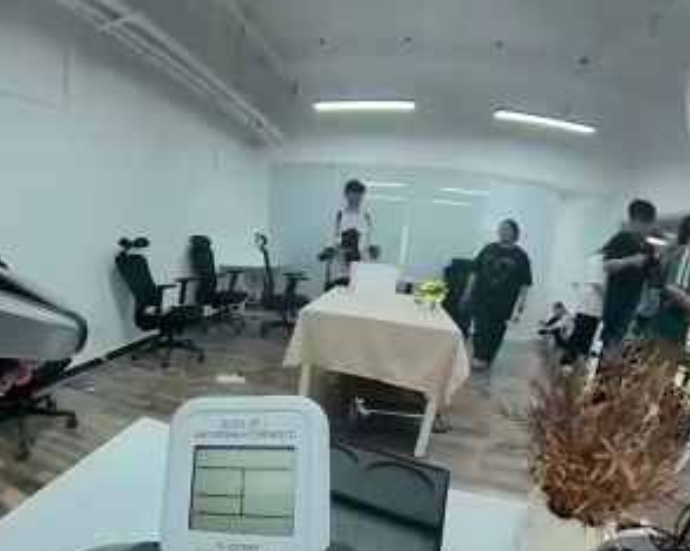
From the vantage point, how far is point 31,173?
202.0cm

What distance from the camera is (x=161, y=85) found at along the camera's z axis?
350.0 cm

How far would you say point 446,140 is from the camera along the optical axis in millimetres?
5467

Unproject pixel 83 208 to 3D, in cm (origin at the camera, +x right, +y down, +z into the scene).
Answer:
(-211.0, -69.2, 253.6)

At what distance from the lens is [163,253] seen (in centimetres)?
370.0

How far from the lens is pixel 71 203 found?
2409 millimetres

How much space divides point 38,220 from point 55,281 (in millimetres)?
501

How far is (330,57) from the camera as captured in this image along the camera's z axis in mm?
4648

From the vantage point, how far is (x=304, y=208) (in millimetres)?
5912

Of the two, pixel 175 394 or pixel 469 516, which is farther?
pixel 175 394

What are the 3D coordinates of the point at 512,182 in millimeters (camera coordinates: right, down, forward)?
(2434, -1400, 5383)

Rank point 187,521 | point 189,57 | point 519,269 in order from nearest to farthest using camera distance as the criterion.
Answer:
point 187,521 < point 189,57 < point 519,269

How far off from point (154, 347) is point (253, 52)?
3831 millimetres

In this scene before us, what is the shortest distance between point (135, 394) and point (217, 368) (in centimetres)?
88.5

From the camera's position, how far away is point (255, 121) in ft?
16.348

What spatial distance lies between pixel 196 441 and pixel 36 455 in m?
2.174

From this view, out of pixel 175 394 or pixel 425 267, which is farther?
pixel 425 267

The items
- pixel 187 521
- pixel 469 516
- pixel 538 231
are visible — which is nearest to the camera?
pixel 187 521

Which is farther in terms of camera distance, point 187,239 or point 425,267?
point 425,267

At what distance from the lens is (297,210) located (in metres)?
5.935

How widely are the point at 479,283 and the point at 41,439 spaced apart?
4107 mm

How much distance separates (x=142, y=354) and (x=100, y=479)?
3.250 meters

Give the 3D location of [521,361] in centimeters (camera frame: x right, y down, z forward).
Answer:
(220.3, 94.4, 431.4)
